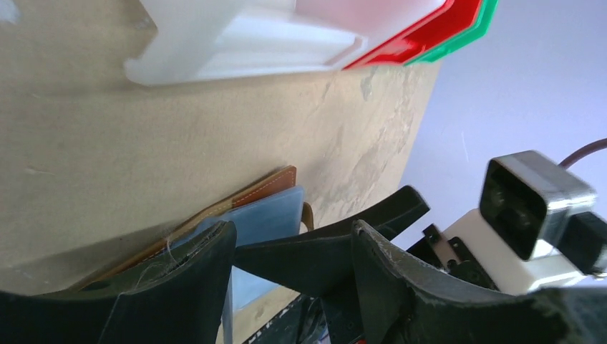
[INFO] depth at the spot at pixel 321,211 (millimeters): 327
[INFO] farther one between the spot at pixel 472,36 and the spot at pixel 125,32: spot at pixel 472,36
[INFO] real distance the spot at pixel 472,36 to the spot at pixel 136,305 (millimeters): 382
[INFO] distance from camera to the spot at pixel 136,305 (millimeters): 62
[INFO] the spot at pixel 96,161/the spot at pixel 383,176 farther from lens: spot at pixel 383,176
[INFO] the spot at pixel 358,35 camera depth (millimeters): 152
